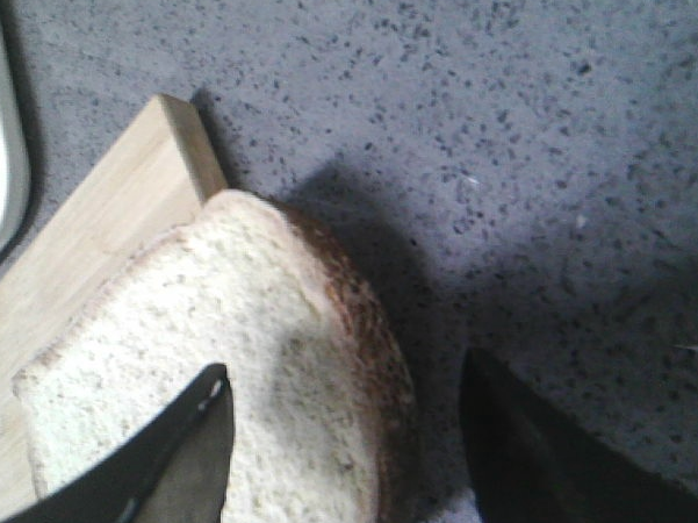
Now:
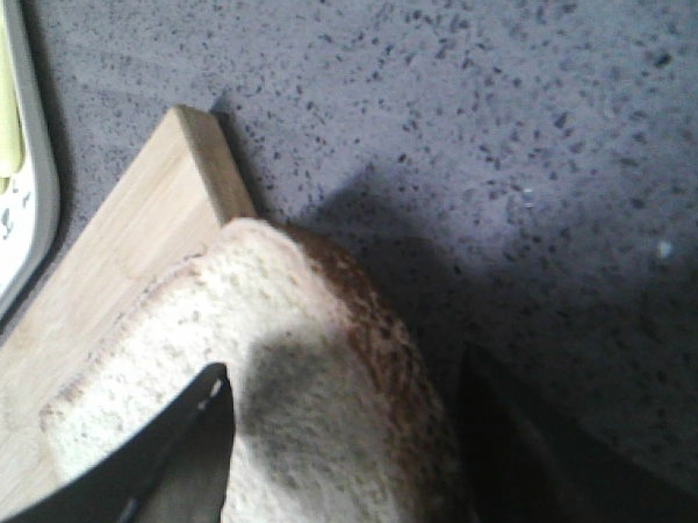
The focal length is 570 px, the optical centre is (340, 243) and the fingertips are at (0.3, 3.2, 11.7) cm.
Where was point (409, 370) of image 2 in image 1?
[374, 320]
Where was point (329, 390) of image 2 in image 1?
[307, 336]
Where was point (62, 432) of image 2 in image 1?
[36, 395]
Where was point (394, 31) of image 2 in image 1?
[364, 36]
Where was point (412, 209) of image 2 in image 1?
[376, 191]
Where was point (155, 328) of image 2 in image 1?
[139, 291]
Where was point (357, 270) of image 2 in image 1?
[330, 238]
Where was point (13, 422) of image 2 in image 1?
out of view
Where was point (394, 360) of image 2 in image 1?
[362, 310]
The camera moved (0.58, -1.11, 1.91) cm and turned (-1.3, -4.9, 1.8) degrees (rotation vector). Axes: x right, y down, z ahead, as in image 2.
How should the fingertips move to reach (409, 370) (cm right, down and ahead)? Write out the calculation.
In image 1: (374, 320)
Lens distortion: small
Corrected for the turn = (374, 320) rotated by (1.3, 4.9, -1.8) degrees = (425, 306)
Disparity in y = 306 - 370 = -64 px
Pixels from centre = 306 - 243 = 63 px
Depth = (focal length * move down - pixels from centre * move ahead) / disparity = (570 * (-1.11) - 63 * 1.91) / (-64) = (-632.7 - 120.33) / (-64) = -753.03 / (-64) = 11.8 cm
Right of the camera = (x - centre x) * depth / focal length = (409 - 340) * 11.8 / 570 = 1.4 cm
Down from the camera = (y - centre y) * depth / focal length = (370 - 243) * 11.8 / 570 = 2.6 cm
Offset = (right, down, depth) - fingertips = (1.4, 2.6, 11.8) - (0.3, 3.2, 11.7) = (1.1, -0.6, 0.1) cm
If I closed now, would that point be between the fingertips? yes
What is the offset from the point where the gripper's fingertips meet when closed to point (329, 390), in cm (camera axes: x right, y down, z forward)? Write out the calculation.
In image 1: (307, 336)
Lens distortion: small
Corrected for the turn = (307, 336) rotated by (1.3, 4.9, -1.8) degrees = (359, 323)
Disparity in y = 323 - 390 = -67 px
Pixels from centre = 323 - 243 = 80 px
Depth = (focal length * move down - pixels from centre * move ahead) / disparity = (570 * (-1.11) - 80 * 1.91) / (-67) = (-632.7 - 152.8) / (-67) = -785.5 / (-67) = 11.7 cm
Right of the camera = (x - centre x) * depth / focal length = (329 - 340) * 11.7 / 570 = -0.2 cm
Down from the camera = (y - centre y) * depth / focal length = (390 - 243) * 11.7 / 570 = 3.0 cm
Offset = (right, down, depth) - fingertips = (-0.2, 3.0, 11.7) - (0.3, 3.2, 11.7) = (-0.5, -0.2, 0.0) cm
If I closed now, would that point be between the fingertips? yes
